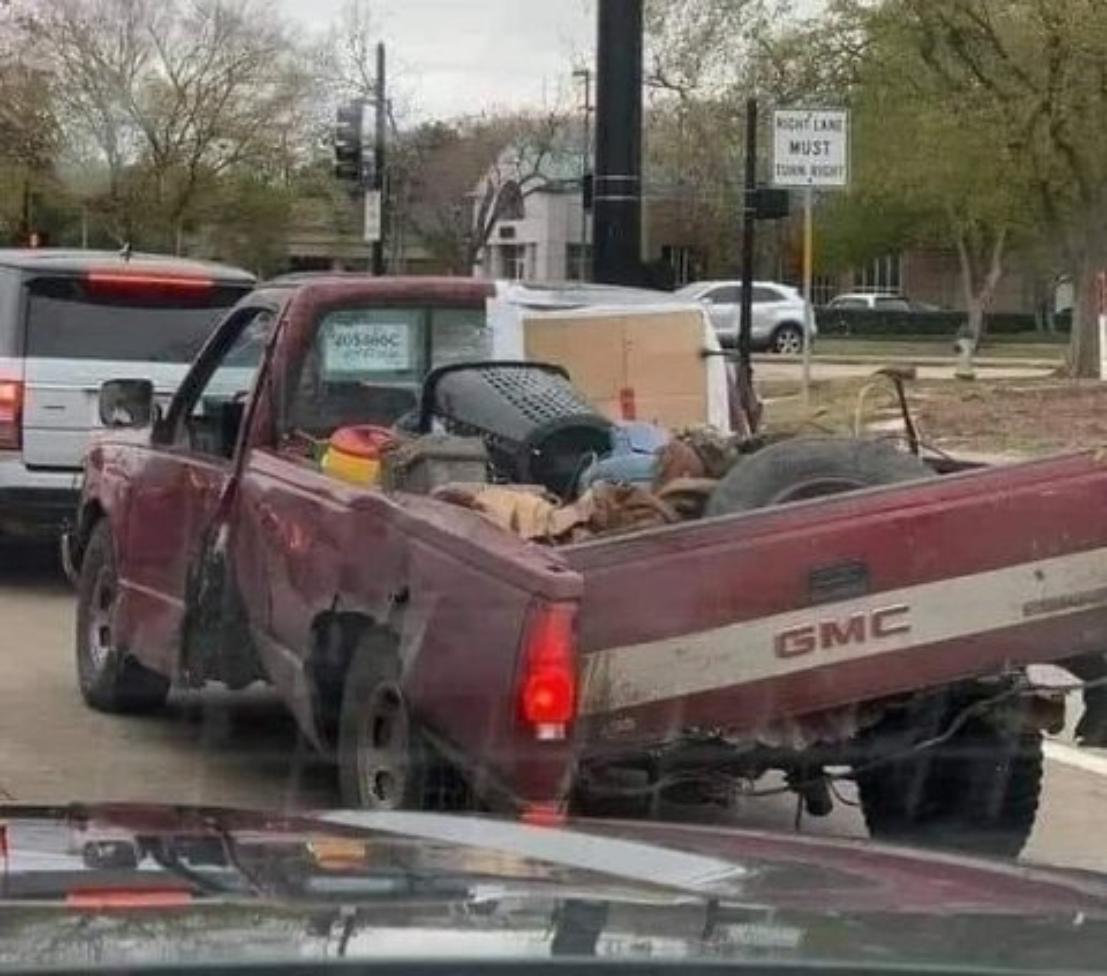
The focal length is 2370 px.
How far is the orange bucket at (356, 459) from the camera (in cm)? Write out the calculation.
Edges: (327, 442), (384, 460)
Physical span ≈ 18.8 cm
Span in pixels = √((384 - 327)² + (460 - 442)²) = 60 px
Depth = focal length · physical span / span in pixels = 2370 · 18.8 / 60 = 742.6 cm
